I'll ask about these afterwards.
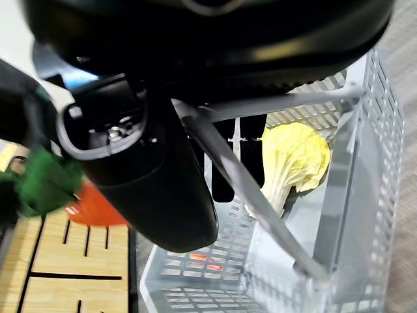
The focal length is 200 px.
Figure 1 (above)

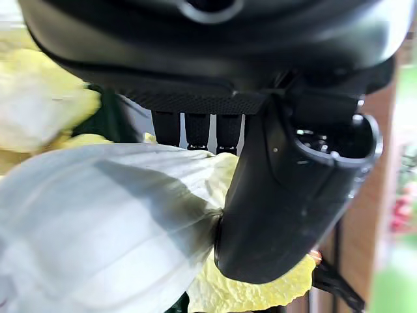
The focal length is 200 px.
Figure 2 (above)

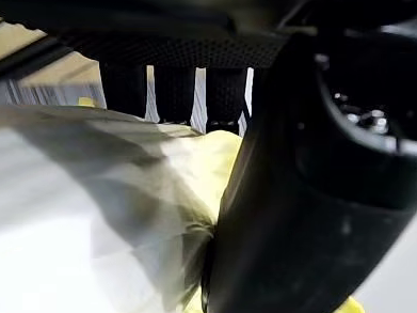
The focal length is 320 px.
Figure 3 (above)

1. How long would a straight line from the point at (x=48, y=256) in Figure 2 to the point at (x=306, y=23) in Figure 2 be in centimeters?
9.8 centimetres
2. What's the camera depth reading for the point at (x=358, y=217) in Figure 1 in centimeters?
19.4 centimetres
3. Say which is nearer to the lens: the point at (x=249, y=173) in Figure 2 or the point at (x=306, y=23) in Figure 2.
the point at (x=306, y=23) in Figure 2
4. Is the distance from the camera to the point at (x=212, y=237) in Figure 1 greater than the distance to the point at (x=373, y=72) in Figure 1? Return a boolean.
false
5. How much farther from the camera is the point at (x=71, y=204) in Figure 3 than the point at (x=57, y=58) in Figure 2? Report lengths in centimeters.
2.6 centimetres
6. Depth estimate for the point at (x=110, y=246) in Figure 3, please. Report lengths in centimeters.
8.0 centimetres
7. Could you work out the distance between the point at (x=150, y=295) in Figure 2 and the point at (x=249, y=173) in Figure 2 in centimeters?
6.5 centimetres
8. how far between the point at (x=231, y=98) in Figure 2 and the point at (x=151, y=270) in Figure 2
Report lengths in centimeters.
7.3 centimetres
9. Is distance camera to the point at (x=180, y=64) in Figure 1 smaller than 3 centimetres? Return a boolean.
false
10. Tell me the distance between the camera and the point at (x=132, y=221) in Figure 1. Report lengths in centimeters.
7.0 centimetres
